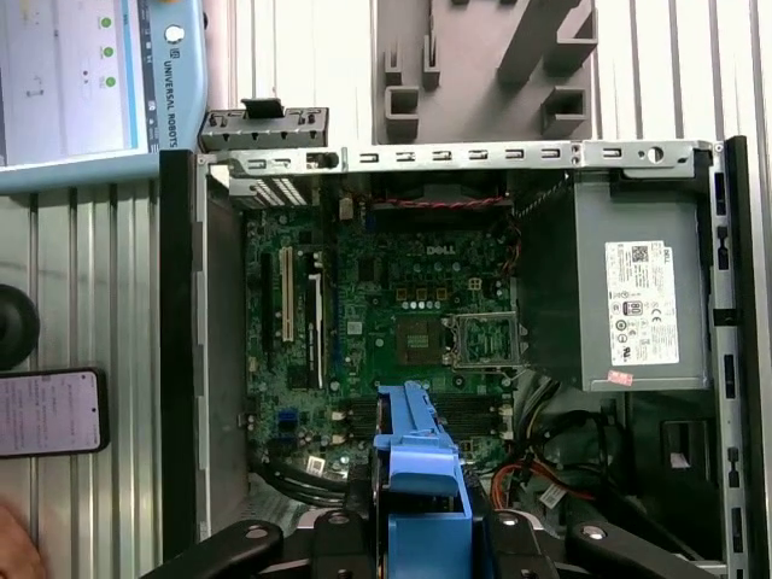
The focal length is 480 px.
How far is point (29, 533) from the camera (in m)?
0.452
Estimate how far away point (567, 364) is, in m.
0.321
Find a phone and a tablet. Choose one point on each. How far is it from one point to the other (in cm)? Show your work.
Phone: at (50, 409), depth ≈ 44.4 cm
Tablet: at (85, 72), depth ≈ 43.9 cm
Difference across the image ≈ 31.6 cm
Depth difference = 44.4 − 43.9 = 0.5 cm
Distance = √(difference across the image² + depth difference²) = √(31.6² + 0.5²) = 31.6 cm
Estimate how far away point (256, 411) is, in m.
0.428
